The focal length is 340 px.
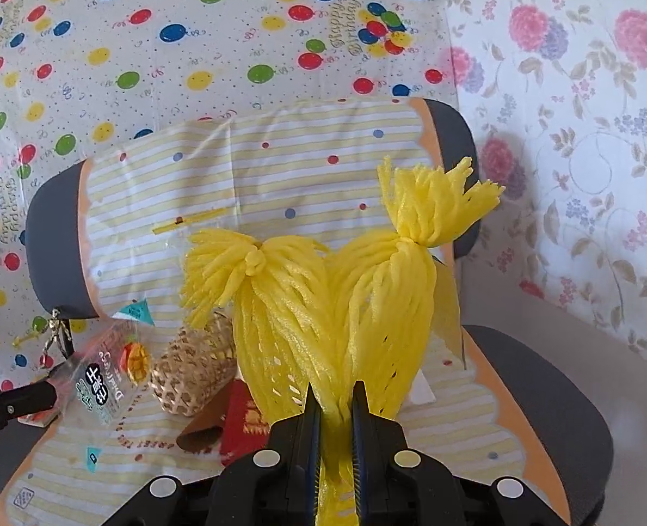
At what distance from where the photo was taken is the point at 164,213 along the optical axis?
43.6cm

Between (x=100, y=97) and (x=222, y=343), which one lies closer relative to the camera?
(x=222, y=343)

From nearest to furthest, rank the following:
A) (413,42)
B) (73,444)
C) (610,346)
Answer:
(73,444)
(610,346)
(413,42)

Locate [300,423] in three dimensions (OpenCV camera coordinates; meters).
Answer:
(-0.007, 0.046, 0.089)

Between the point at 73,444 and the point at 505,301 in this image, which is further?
the point at 505,301

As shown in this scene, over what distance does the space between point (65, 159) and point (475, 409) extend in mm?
814

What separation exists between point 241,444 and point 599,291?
608 mm

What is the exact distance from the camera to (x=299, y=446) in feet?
0.26

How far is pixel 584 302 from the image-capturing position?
0.49 meters

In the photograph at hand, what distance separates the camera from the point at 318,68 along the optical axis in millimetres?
626

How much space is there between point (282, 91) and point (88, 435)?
2.207 feet

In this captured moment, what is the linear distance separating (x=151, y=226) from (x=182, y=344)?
20.1cm

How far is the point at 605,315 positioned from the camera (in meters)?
0.43

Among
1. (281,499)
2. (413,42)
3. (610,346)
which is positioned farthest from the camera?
(413,42)

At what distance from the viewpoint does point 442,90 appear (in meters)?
0.71

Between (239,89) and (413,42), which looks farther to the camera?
(413,42)

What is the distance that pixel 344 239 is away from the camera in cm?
46.8

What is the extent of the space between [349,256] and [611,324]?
1.895 feet

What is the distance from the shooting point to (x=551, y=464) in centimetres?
19.3

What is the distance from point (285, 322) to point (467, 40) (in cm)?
84.3

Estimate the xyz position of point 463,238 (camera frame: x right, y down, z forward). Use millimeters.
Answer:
(206, -40, 466)

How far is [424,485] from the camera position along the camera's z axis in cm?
5.9

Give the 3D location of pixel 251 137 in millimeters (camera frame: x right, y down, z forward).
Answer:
(-104, -183, 454)
